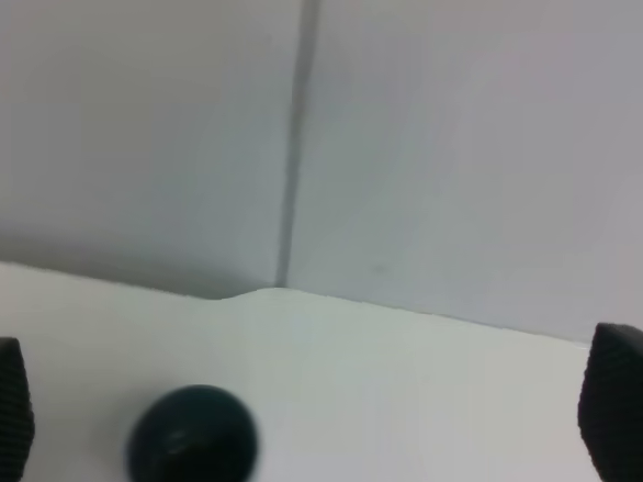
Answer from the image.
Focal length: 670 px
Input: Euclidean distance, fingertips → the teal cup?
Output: approx. 28.1 centimeters
